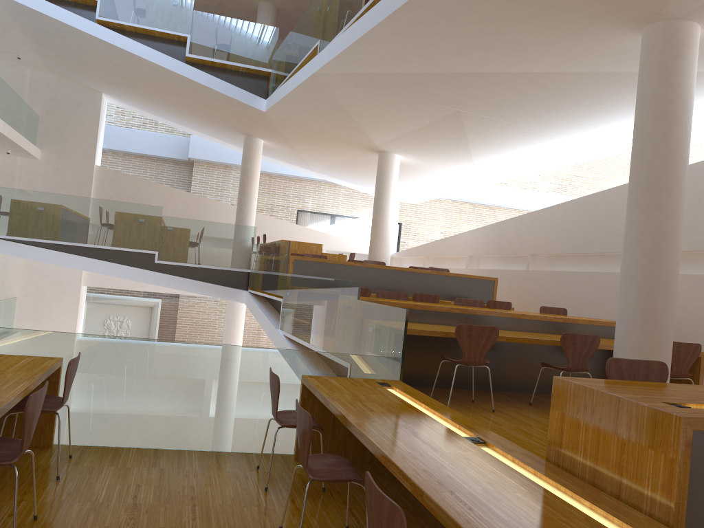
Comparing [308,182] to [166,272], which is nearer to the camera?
[166,272]

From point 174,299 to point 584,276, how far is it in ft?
32.8

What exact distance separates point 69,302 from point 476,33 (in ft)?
38.3

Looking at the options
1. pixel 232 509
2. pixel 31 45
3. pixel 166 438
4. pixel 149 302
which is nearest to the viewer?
pixel 232 509

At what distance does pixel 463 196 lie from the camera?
12690 mm

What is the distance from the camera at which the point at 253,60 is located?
35.3 feet

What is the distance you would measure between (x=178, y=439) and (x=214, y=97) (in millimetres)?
8077

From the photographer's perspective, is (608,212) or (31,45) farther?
(31,45)

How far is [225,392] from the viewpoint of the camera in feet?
14.4

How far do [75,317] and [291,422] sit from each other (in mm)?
11692

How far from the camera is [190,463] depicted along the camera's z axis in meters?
4.07

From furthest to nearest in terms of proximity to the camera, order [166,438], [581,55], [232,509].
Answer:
1. [581,55]
2. [166,438]
3. [232,509]

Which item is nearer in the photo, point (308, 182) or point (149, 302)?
point (149, 302)

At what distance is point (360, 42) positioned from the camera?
6.37m

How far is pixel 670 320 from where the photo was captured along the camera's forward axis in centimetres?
479

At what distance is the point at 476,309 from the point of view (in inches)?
247

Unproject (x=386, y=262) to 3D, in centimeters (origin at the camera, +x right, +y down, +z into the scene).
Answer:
(67, -3, 1171)

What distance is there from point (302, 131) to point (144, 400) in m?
8.17

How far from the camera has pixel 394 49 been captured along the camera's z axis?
255 inches

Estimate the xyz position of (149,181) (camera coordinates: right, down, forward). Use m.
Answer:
(-4.83, -1.98, 14.55)

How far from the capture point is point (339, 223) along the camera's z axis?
1604cm

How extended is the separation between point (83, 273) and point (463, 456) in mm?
13316

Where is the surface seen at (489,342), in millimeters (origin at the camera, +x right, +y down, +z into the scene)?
(1113, 639, 4949)
